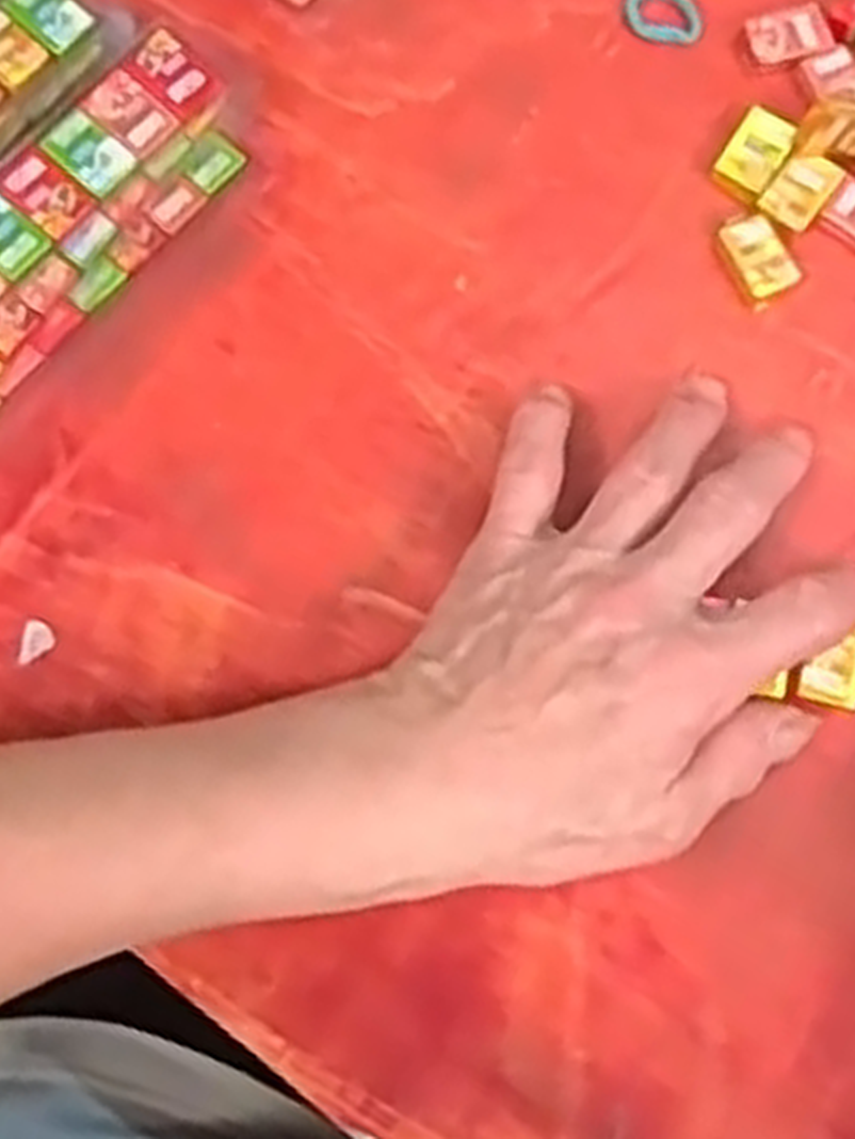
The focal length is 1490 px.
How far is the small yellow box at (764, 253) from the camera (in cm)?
44.5
